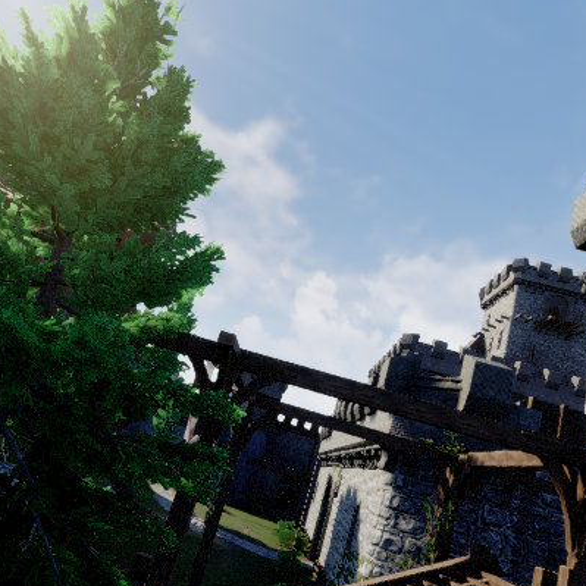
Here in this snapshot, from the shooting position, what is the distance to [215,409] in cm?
454

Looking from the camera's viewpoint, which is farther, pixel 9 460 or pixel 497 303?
pixel 497 303

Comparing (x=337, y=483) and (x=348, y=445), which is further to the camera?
(x=337, y=483)

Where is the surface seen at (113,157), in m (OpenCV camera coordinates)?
(-1.79, -1.31, 4.70)

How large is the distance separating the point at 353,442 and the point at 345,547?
19.8 ft

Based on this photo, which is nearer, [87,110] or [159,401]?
[87,110]

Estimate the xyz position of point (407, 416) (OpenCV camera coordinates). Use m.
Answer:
(1.88, 2.10, 7.83)

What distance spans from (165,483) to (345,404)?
27.9 meters

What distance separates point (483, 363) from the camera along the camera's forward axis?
16.7 metres

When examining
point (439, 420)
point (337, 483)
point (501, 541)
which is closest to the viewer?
point (439, 420)

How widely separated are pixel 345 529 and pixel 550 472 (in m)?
18.4

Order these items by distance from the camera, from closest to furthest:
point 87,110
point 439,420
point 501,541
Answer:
point 87,110 < point 439,420 < point 501,541

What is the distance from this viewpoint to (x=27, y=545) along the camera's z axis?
11.5 ft

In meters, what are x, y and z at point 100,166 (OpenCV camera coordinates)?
(-1.82, -1.16, 4.43)

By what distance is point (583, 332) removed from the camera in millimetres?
58639

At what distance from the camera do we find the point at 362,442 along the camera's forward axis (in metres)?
23.4

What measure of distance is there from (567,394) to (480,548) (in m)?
47.5

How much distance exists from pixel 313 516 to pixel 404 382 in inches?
1087

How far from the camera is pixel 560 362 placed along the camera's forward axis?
58.8 m

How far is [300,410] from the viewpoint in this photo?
1340 centimetres

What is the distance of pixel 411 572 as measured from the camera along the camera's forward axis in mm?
10769

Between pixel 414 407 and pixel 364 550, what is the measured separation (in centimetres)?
1328

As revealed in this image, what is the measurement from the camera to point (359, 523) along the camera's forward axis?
20.7 m
